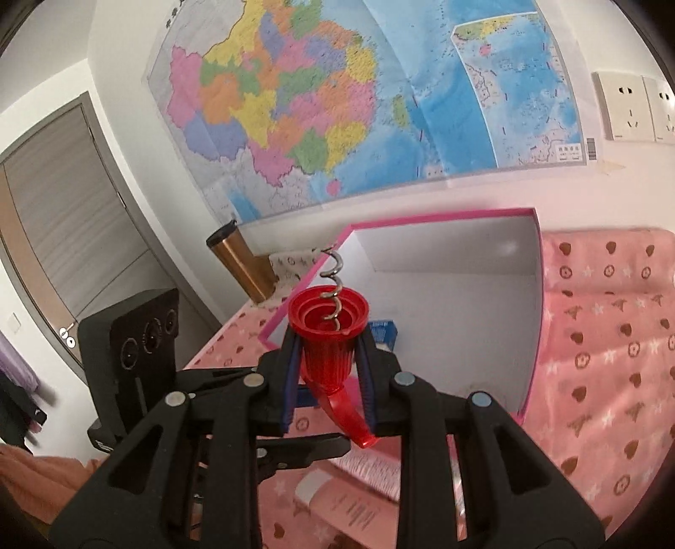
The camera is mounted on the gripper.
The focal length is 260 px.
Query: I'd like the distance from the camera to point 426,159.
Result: It's 31.7 centimeters away.
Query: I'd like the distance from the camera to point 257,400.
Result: It's 7.1 centimeters away.
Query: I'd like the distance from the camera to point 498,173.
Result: It's 26.6 centimeters away.
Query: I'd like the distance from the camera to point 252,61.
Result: It's 34.4 centimeters away.
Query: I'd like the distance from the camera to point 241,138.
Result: It's 48.7 centimeters away.
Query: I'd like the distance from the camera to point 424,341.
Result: It's 30.5 centimeters away.
